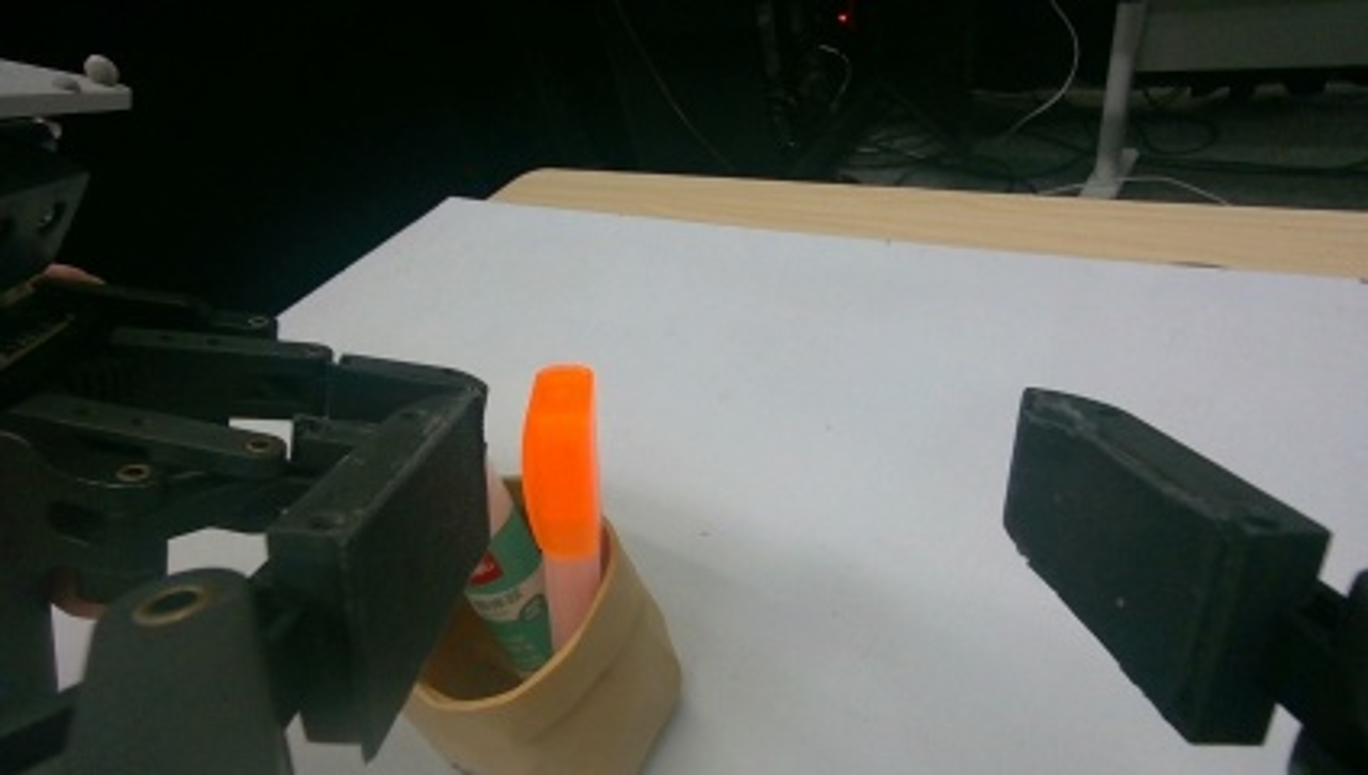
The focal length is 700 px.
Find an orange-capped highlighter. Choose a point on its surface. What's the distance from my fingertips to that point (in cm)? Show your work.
Where the fingertips would meet: pixel (738, 439), depth ≈ 11.2 cm
Orange-capped highlighter: pixel (556, 444), depth ≈ 14.7 cm
Ahead = object depth - fingertip depth = 14.7 - 11.2 = 3.5 cm
Right of the fingertips ≈ -3.5 cm
Down from the fingertips ≈ 0.3 cm
Distance = sqrt(ahead^2 + right^2 + down^2) = sqrt(3.5^2 + (-3.5)^2 + 0.3^2) = 5.0 cm
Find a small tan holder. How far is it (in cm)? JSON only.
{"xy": [575, 718], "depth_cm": 16.8}
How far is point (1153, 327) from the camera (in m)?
0.29
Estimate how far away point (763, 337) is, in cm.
35.4
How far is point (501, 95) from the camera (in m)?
1.44
